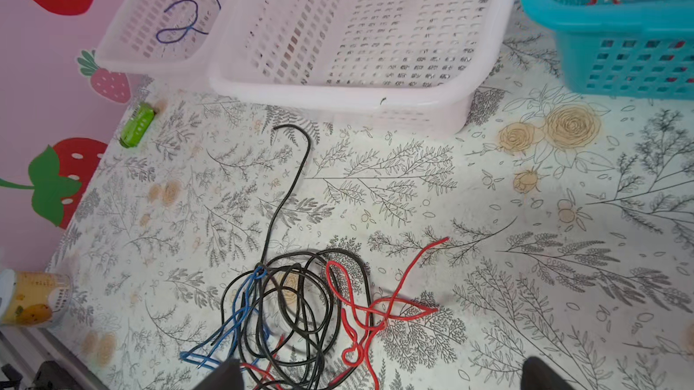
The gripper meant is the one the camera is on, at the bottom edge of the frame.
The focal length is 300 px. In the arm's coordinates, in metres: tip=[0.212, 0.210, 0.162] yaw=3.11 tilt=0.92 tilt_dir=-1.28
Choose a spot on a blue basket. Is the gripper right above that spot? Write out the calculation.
Blue basket: at (667, 53)
Going straight down, the gripper lands at: (456, 353)
Offset right in the picture ≈ 0.145 m
Offset up in the picture ≈ 0.151 m
Picture right, in the arm's axes = (cos(yaw), sin(yaw)) = (cos(3.11), sin(3.11)) = (-1.000, 0.032)
Picture up, in the arm's axes = (-sin(yaw), cos(yaw)) = (-0.032, -1.000)
Move = offset right × picture right + offset up × picture up = 0.145 × (-1.000, 0.032) + 0.151 × (-0.032, -1.000) = (-0.150, -0.146) m
Target = tip + move = (0.212, 0.210) + (-0.150, -0.146) = (0.062, 0.064) m
Distance to move = √((-0.150)² + (-0.146)²) = 0.209 m
Lined up (within 0.02 m)? 0.209 ≥ 0.02, so no
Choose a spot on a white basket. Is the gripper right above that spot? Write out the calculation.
White basket: at (362, 37)
Going straight down, the gripper lands at: (456, 353)
Offset right in the picture ≈ -0.077 m
Offset up in the picture ≈ 0.325 m
Picture right, in the arm's axes = (cos(yaw), sin(yaw)) = (cos(3.11), sin(3.11)) = (-1.000, 0.032)
Picture up, in the arm's axes = (-sin(yaw), cos(yaw)) = (-0.032, -1.000)
Move = offset right × picture right + offset up × picture up = -0.077 × (-1.000, 0.032) + 0.325 × (-0.032, -1.000) = (0.067, -0.327) m
Target = tip + move = (0.212, 0.210) + (0.067, -0.327) = (0.279, -0.117) m
Distance to move = √(0.067² + (-0.327)²) = 0.334 m
Lined up (within 0.02 m)? 0.334 ≥ 0.02, so no
